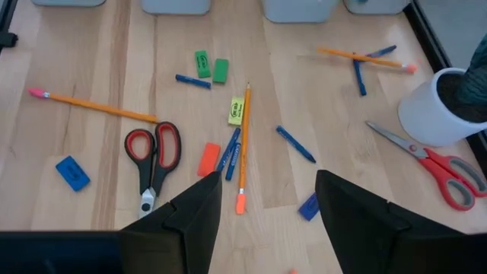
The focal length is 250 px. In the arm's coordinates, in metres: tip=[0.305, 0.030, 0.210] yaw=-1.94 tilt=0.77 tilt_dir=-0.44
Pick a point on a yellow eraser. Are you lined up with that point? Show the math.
Yellow eraser: pixel (237, 111)
Spot straight below the gripper: (241, 222)
Gap right in the picture ≈ -0.009 m
Gap up in the picture ≈ 0.159 m
Picture right, in the arm's axes = (cos(yaw), sin(yaw)) = (cos(-1.94), sin(-1.94)) = (-0.361, -0.933)
Picture up, in the arm's axes = (-sin(yaw), cos(yaw)) = (0.933, -0.361)
Move = gap right * picture right + gap up * picture up = -0.009 * (-0.361, -0.933) + 0.159 * (0.933, -0.361) = (0.152, -0.049) m
Target = tip + move = (0.305, 0.030) + (0.152, -0.049) = (0.457, -0.019) m
Length of the move = sqrt(0.152^2 + (-0.049)^2) = 0.160 m
Lined up (within 0.02 m)? 0.160 >= 0.02, so no
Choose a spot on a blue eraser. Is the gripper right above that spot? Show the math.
Blue eraser: pixel (72, 173)
Spot straight below the gripper: (241, 222)
Gap right in the picture ≈ -0.217 m
Gap up in the picture ≈ 0.056 m
Picture right, in the arm's axes = (cos(yaw), sin(yaw)) = (cos(-1.94), sin(-1.94)) = (-0.361, -0.933)
Picture up, in the arm's axes = (-sin(yaw), cos(yaw)) = (0.933, -0.361)
Move = gap right * picture right + gap up * picture up = -0.217 * (-0.361, -0.933) + 0.056 * (0.933, -0.361) = (0.131, 0.182) m
Target = tip + move = (0.305, 0.030) + (0.131, 0.182) = (0.436, 0.212) m
Length of the move = sqrt(0.131^2 + 0.182^2) = 0.224 m
Lined up (within 0.02 m)? 0.224 >= 0.02, so no
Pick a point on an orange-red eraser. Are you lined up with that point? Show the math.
Orange-red eraser: pixel (209, 158)
Spot straight below the gripper: (241, 222)
Gap right in the picture ≈ -0.045 m
Gap up in the picture ≈ 0.082 m
Picture right, in the arm's axes = (cos(yaw), sin(yaw)) = (cos(-1.94), sin(-1.94)) = (-0.361, -0.933)
Picture up, in the arm's axes = (-sin(yaw), cos(yaw)) = (0.933, -0.361)
Move = gap right * picture right + gap up * picture up = -0.045 * (-0.361, -0.933) + 0.082 * (0.933, -0.361) = (0.093, 0.012) m
Target = tip + move = (0.305, 0.030) + (0.093, 0.012) = (0.398, 0.042) m
Length of the move = sqrt(0.093^2 + 0.012^2) = 0.094 m
Lined up (within 0.02 m)? 0.094 >= 0.02, so no
